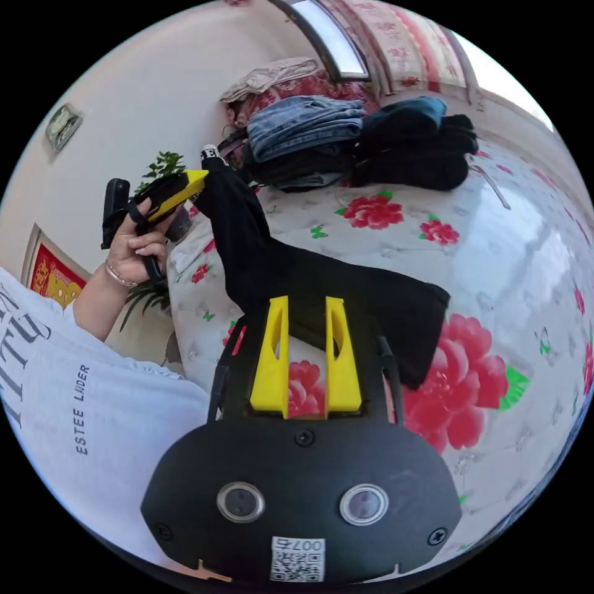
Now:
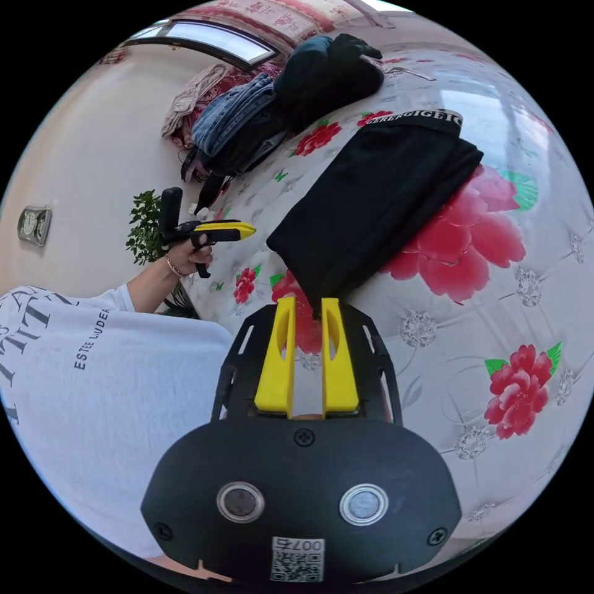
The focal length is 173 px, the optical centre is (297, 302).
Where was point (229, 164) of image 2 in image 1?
[269, 175]
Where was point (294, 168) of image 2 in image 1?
[336, 235]
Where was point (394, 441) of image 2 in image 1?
on the gripper
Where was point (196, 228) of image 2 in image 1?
moved
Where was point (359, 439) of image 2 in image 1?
on the gripper
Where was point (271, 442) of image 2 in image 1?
on the gripper
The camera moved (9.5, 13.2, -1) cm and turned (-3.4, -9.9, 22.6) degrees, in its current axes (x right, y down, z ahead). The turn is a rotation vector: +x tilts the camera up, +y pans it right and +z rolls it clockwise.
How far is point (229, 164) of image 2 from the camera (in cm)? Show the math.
Same point in image 1: (269, 175)
Lens distortion: too large to triangulate
Depth ≈ 57.6 cm
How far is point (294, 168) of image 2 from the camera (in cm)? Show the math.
Same point in image 1: (336, 235)
Lens distortion: too large to triangulate
Depth ≈ 38.6 cm
